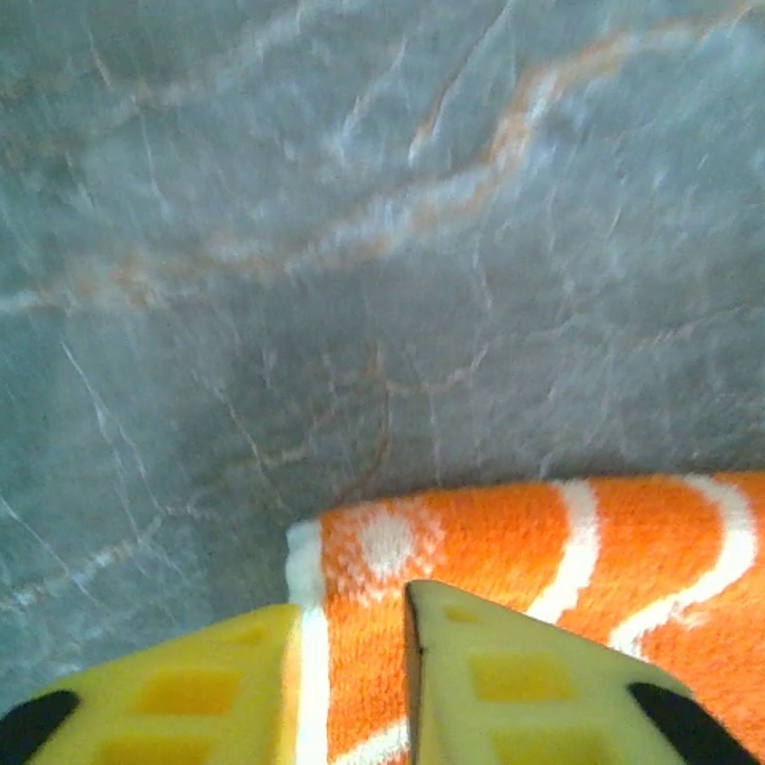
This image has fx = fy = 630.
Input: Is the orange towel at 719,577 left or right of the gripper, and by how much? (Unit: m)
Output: 0.067 m right
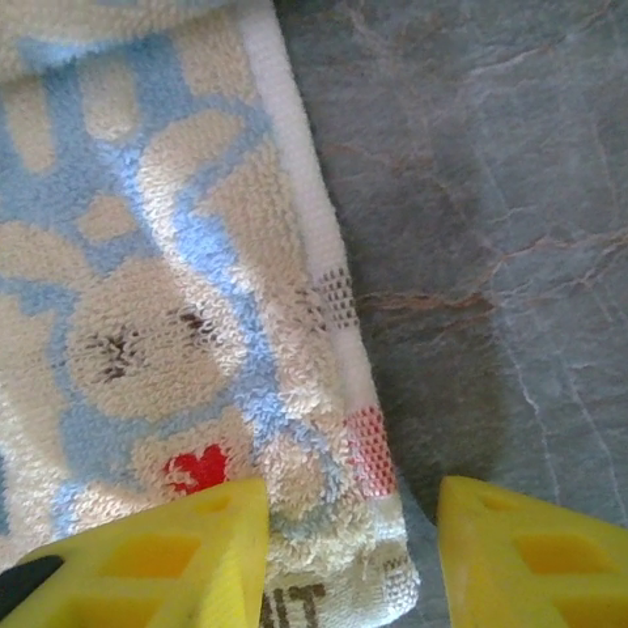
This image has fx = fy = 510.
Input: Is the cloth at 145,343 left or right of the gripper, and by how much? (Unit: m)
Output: 0.037 m left
